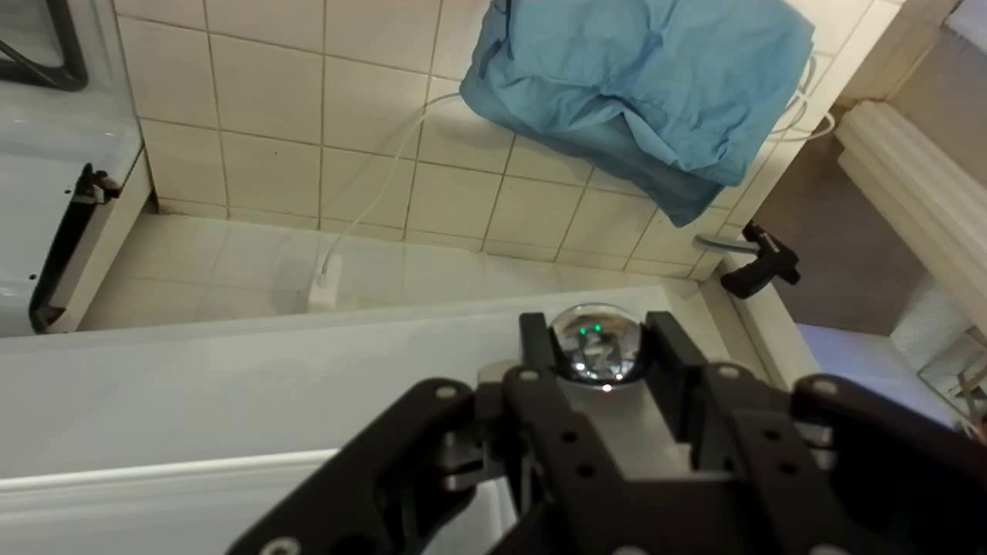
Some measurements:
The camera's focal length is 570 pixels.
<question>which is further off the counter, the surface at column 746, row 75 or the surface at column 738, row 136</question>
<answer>The surface at column 738, row 136</answer>
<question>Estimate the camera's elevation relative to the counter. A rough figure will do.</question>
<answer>Approx. 60 cm</answer>
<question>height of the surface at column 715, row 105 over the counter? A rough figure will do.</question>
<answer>Approx. 7 cm</answer>
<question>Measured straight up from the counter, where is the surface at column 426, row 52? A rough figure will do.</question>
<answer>Approx. 0 cm</answer>
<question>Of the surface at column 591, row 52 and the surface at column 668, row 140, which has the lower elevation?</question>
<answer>The surface at column 591, row 52</answer>
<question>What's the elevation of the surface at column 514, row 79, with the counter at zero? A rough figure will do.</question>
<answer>Approx. 8 cm</answer>
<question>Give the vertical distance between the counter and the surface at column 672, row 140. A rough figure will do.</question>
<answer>Approx. 8 cm</answer>
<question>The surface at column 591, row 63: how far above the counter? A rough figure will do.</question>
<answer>Approx. 6 cm</answer>
